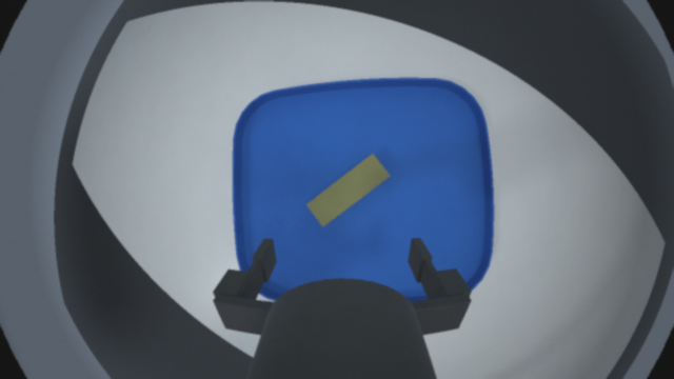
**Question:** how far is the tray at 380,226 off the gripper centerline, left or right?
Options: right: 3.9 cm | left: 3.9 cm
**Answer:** right: 3.9 cm

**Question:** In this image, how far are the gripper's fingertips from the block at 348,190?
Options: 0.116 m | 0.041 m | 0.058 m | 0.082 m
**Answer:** 0.082 m

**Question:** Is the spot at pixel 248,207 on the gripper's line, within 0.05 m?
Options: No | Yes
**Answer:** No

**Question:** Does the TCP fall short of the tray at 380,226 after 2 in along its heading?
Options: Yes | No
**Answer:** Yes

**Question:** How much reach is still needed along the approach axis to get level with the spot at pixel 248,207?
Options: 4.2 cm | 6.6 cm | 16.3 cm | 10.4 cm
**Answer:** 10.4 cm

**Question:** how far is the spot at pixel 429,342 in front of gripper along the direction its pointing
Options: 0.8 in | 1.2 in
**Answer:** 1.2 in

